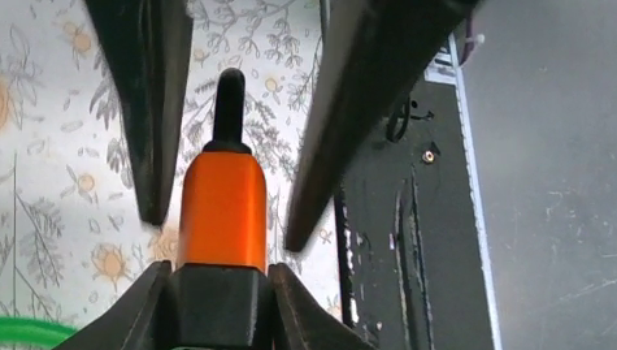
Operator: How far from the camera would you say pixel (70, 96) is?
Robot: ~315 mm.
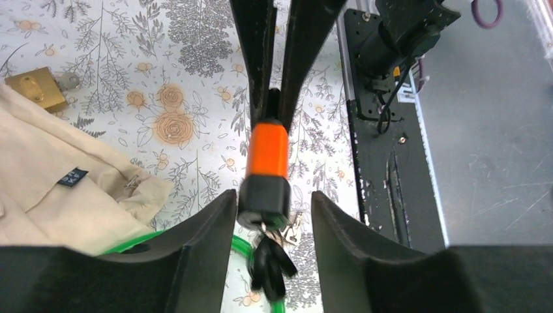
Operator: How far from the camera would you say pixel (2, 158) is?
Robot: ~239 mm.
